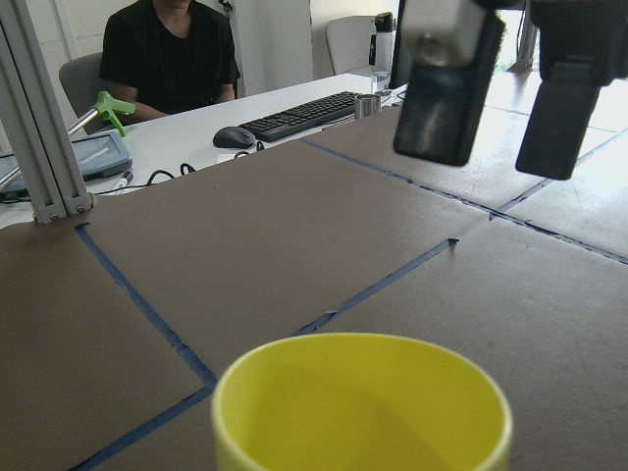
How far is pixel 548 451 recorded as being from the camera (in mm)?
292

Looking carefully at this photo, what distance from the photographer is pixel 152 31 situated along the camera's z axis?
149.3 centimetres

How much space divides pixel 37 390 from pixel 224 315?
0.513 ft

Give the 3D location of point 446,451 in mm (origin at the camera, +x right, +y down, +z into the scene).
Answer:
(39, 62, 133)

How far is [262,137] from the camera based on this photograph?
3.654 feet

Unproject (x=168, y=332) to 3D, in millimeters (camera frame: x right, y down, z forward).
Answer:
(-130, 84, 407)

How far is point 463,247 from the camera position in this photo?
0.503 metres

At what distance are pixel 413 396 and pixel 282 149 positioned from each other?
0.687 meters

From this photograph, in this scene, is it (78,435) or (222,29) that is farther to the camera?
(222,29)

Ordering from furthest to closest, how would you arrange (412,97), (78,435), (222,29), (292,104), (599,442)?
(222,29)
(292,104)
(78,435)
(599,442)
(412,97)

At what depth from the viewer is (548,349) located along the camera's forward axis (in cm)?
36.8

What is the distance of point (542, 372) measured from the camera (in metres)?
0.348

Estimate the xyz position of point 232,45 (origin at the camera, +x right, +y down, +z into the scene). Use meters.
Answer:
(-0.304, -0.710, 1.684)

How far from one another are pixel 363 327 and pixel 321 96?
1.171 meters

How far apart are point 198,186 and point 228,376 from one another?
57.3cm

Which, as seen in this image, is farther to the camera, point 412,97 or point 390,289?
point 390,289

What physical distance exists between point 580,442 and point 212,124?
3.791 feet

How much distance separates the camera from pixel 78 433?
12.60 inches

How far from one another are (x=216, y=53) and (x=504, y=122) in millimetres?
1126

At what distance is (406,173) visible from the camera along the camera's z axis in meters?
0.683

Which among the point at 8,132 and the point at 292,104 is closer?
the point at 8,132

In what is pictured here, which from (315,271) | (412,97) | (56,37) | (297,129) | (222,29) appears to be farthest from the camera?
(56,37)

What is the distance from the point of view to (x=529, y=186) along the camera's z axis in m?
0.624
